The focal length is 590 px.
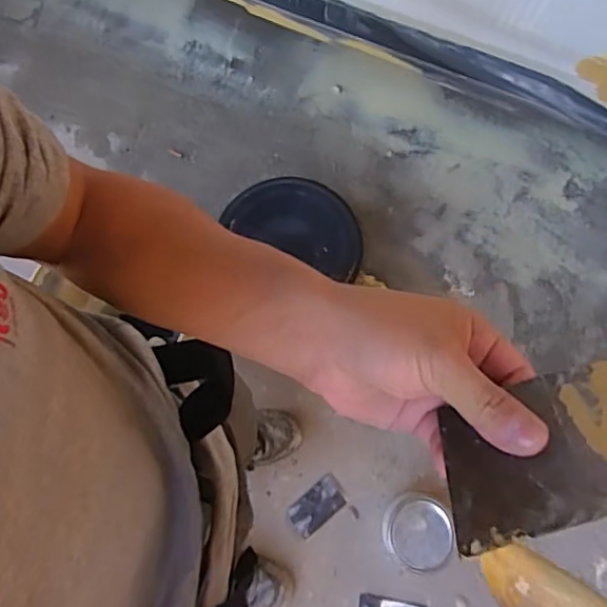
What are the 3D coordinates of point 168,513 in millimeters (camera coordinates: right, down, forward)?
(-80, 119, 391)

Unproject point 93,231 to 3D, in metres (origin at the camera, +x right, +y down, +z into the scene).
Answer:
(-0.133, -0.049, 0.380)

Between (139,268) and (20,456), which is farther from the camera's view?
(139,268)

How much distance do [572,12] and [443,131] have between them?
2.301ft

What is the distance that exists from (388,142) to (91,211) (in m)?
1.307

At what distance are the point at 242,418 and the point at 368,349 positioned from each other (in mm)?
502

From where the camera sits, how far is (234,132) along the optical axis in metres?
1.594

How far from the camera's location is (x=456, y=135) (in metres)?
1.596

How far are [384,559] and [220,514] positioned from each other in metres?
0.967

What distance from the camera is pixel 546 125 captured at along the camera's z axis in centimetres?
155.0

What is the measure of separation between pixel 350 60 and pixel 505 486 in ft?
5.080

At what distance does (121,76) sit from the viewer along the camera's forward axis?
5.324ft

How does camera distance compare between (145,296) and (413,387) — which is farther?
(145,296)

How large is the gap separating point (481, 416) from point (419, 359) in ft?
0.116

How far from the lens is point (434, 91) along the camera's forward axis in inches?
62.95

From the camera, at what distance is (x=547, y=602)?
0.779ft

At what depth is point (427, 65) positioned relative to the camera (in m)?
1.226

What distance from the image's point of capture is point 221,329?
34.6cm

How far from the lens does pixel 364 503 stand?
137.0cm

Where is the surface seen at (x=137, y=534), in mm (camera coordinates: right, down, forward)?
(-89, 119, 359)
